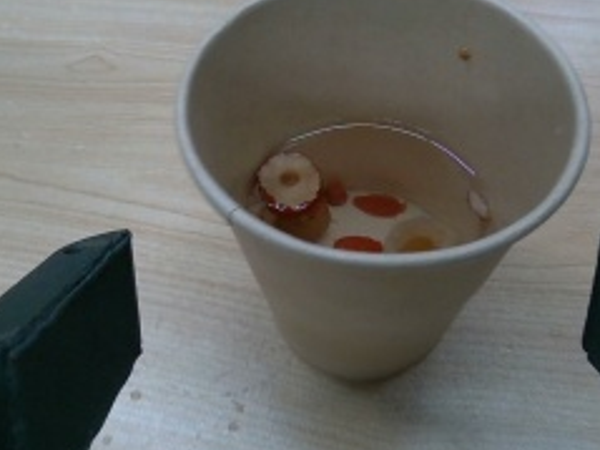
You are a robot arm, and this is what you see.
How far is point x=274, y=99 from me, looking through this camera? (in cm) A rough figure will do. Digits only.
14
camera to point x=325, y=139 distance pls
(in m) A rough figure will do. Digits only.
0.16
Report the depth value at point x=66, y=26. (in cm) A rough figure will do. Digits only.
25
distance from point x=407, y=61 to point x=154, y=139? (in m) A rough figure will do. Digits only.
0.11
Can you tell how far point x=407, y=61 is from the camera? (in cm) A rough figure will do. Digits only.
14
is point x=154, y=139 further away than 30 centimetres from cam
No
